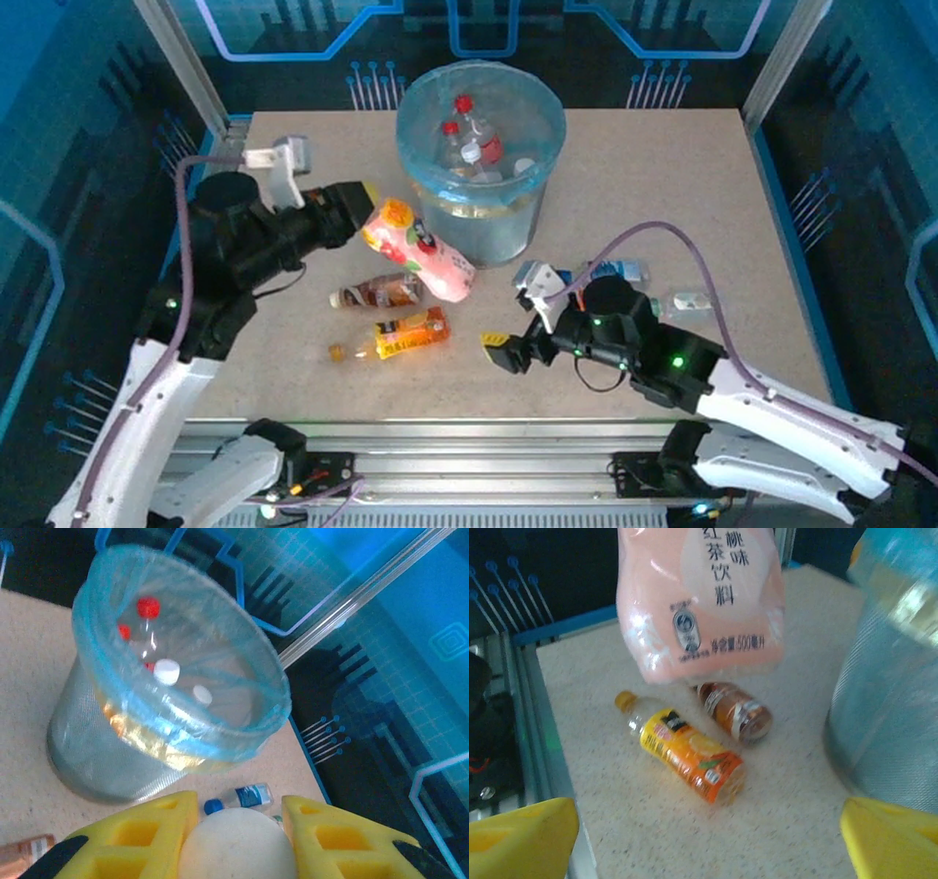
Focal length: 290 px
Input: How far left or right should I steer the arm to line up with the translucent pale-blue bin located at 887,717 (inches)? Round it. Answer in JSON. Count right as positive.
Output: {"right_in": 6}
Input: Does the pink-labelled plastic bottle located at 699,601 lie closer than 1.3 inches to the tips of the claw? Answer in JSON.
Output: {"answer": false}
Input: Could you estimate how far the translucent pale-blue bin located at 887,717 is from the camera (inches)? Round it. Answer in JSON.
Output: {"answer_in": 9}
